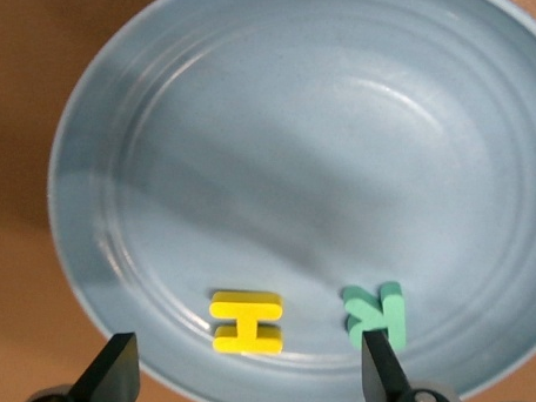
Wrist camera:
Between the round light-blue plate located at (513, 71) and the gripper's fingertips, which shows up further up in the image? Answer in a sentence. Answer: The round light-blue plate located at (513, 71) is further up in the image.
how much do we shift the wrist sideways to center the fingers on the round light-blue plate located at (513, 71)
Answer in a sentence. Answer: I'd say 8.3 cm to the right.
